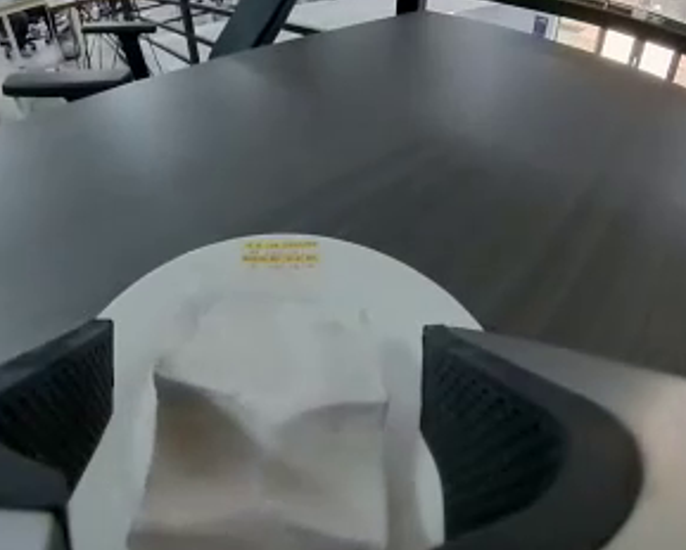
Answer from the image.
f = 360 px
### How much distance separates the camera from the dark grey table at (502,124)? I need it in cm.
26.2 cm

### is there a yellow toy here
no

